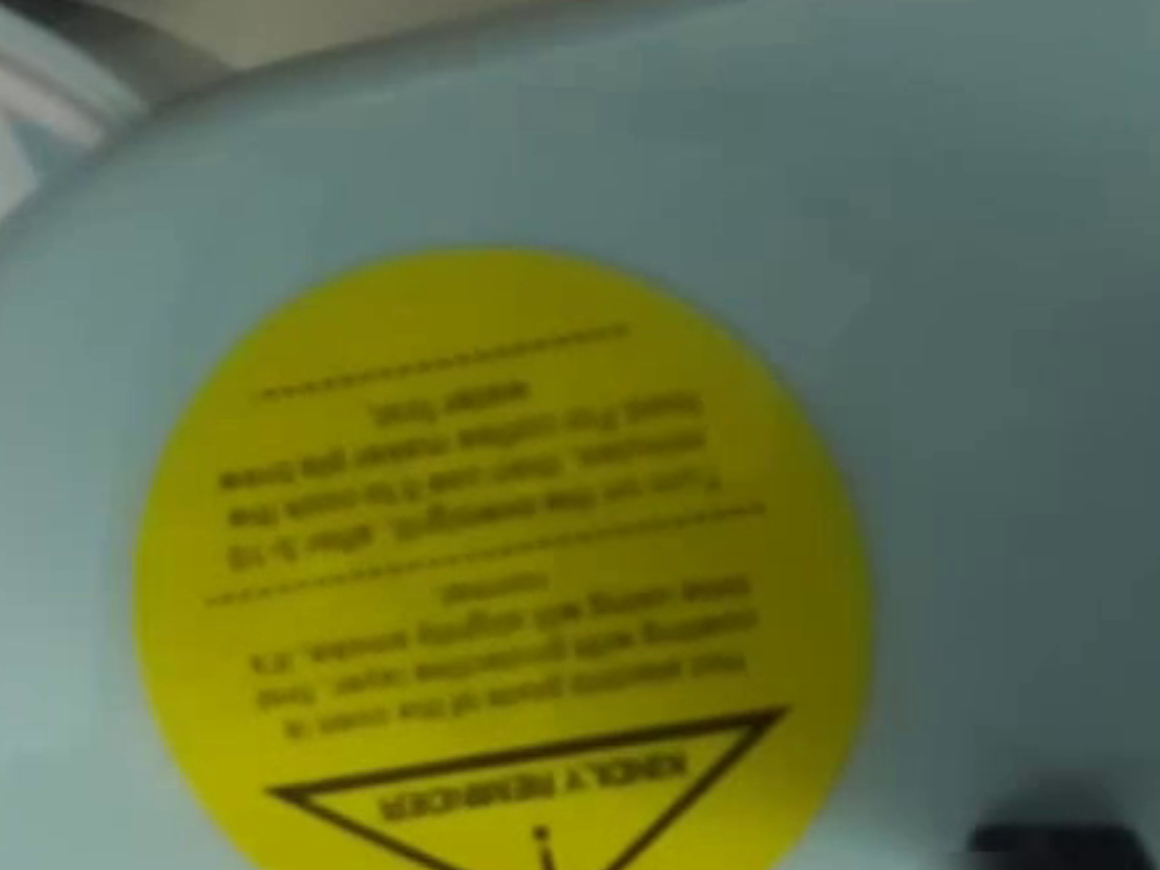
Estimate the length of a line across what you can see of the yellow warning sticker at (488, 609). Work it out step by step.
Physical size ≈ 6.4 cm
Opposite edges: (135, 609), (868, 609)
Apparent size = 868 - 135 = 733 px
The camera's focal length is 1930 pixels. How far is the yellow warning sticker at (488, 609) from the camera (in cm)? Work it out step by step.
Depth = focal length * physical size / apparent size = 1930 * 6.4 / 733 = 16.9 cm
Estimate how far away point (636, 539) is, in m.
0.16
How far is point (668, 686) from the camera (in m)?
0.17
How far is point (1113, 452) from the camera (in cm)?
16.0
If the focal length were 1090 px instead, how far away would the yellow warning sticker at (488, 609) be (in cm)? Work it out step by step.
Depth = focal length * physical size / apparent size = 1090 * 6.4 / 733 = 9.5 cm
